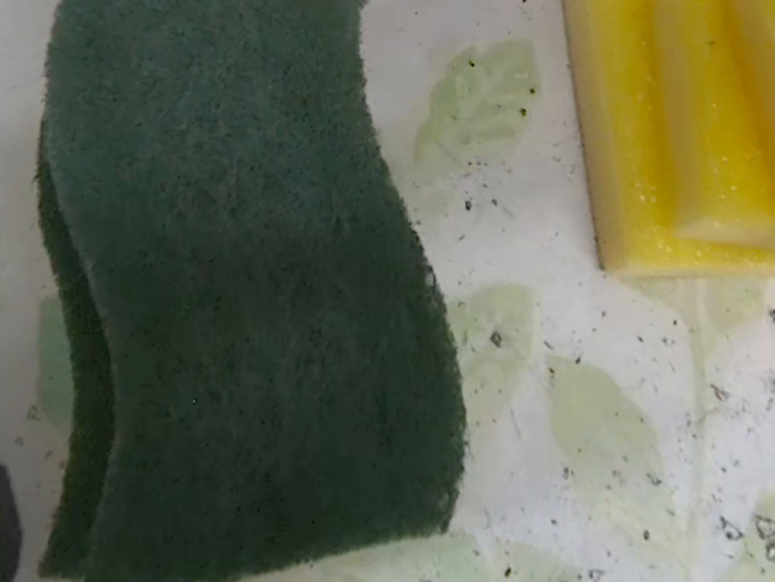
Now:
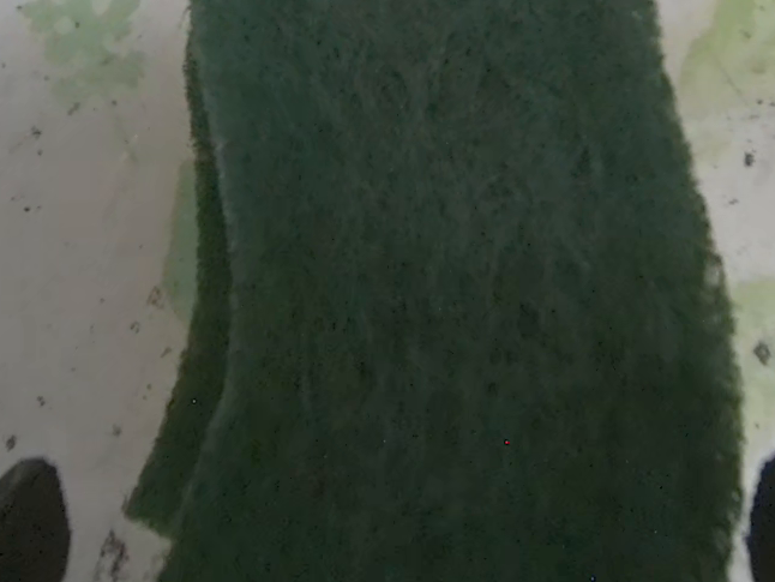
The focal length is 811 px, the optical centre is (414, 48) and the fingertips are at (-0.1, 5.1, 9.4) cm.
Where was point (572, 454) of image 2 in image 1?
[357, 413]
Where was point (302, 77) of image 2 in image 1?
[141, 207]
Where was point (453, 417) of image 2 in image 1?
[276, 408]
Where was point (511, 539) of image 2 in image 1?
[325, 476]
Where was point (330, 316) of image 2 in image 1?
[183, 363]
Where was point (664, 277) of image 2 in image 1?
[398, 287]
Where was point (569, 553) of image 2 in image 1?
[363, 476]
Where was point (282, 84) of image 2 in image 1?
[128, 215]
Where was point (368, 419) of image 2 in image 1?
[219, 424]
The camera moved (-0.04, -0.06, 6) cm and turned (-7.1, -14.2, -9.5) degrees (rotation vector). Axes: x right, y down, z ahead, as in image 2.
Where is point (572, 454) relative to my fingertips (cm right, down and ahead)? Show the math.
Same point in image 1: (357, 413)
Lens distortion: small
With the camera's turn undone = (357, 413) rotated by (7.1, 14.2, 9.5) degrees = (507, 302)
Parallax in y = 302 - 454 = -152 px
Pixels from centre = 302 - 48 = 254 px
Depth = (focal length * move down - pixels from centre * move ahead) / parallax = (811 * (-0.06) - 254 * 6) / (-152) = (-48.66 - 1524) / (-152) = -1572.66 / (-152) = 10.3 cm
Right of the camera: about 2.0 cm
Down from the camera: about 4.8 cm
Offset = (right, down, depth) - fingertips = (2.0, 4.8, 10.3) - (-0.1, 5.1, 9.4) = (2.1, -0.3, 0.9) cm
Between the fingers? maybe
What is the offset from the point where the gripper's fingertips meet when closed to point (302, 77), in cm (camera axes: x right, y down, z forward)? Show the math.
Same point in image 1: (141, 207)
Lens distortion: small
With the camera's turn undone = (141, 207) rotated by (7.1, 14.2, 9.5) degrees = (340, 71)
Parallax in x = 340 - 302 = 38 px
Pixels from centre = 340 - 414 = -74 px
Depth = (focal length * move right - pixels from centre * move ahead) / parallax = (811 * (-0.04) - (-74) * 6) / 38 = (-32.44 - (-444)) / 38 = 411.56 / 38 = 10.8 cm
Right of the camera = (x - centre x) * depth / focal length = (302 - 414) * 10.8 / 811 = -1.5 cm
Down from the camera = (y - centre y) * depth / focal length = (77 - 48) * 10.8 / 811 = 0.4 cm
Offset = (right, down, depth) - fingertips = (-1.5, 0.4, 10.8) - (-0.1, 5.1, 9.4) = (-1.4, -4.7, 1.4) cm
Between the fingers? no
